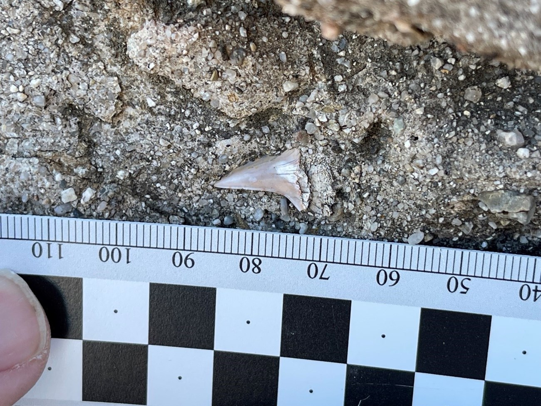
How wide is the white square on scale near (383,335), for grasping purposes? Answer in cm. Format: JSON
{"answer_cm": 1.0}
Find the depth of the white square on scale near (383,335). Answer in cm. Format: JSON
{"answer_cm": 9.4}
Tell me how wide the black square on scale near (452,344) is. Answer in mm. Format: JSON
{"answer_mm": 10}
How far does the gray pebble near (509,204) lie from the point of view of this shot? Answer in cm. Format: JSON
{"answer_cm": 9.0}
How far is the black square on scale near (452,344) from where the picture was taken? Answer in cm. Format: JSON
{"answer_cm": 9.3}
